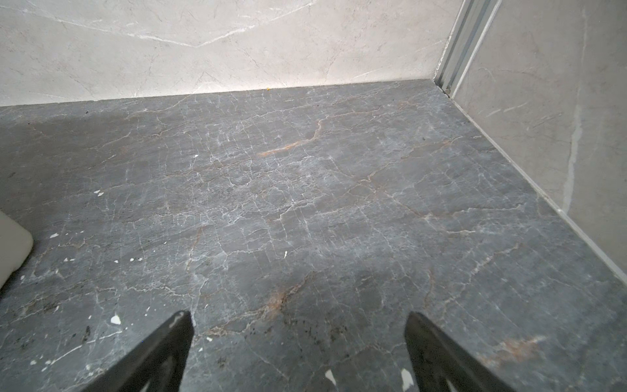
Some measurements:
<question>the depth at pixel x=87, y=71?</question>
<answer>Approximately 37.6 cm.</answer>
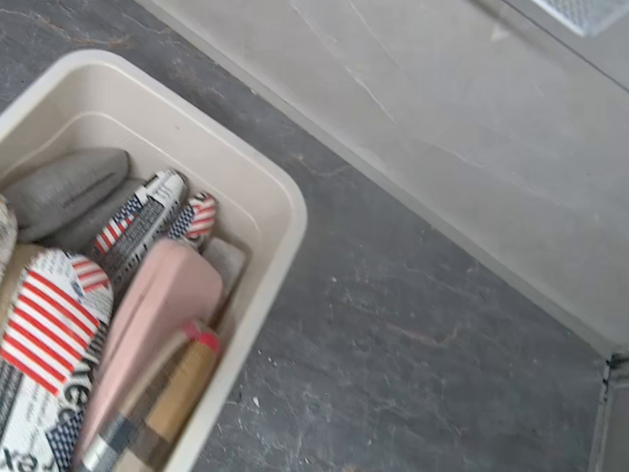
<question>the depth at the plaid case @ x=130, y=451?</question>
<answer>Approximately 22.9 cm.</answer>
